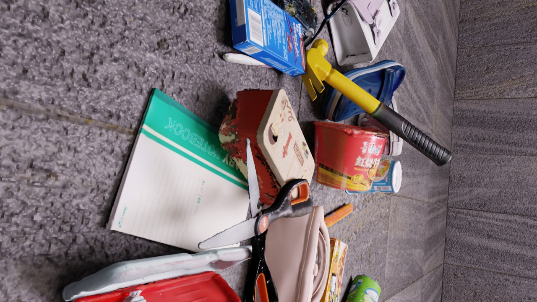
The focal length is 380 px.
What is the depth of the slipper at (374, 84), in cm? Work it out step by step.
Opposite edges: (322, 103), (404, 76)
Physical size across the line of sight ≈ 17.1 cm
Apparent size = √((404 - 322)² + (103 - 76)²) = 86 px
Distance from the camera = focal length · physical size / apparent size = 380 · 17.1 / 86 = 75.6 cm
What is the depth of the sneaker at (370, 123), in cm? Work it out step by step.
Opposite edges: (367, 113), (390, 155)
Physical size across the line of sight ≈ 11.3 cm
Apparent size = √((390 - 367)² + (155 - 113)²) = 48 px
Distance from the camera = focal length · physical size / apparent size = 380 · 11.3 / 48 = 89.5 cm
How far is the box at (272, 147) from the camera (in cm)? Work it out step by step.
Opposite edges: (238, 91), (279, 190)
Physical size across the line of sight ≈ 14.2 cm
Apparent size = √((279 - 238)² + (190 - 91)²) = 107 px
Distance from the camera = focal length · physical size / apparent size = 380 · 14.2 / 107 = 50.4 cm
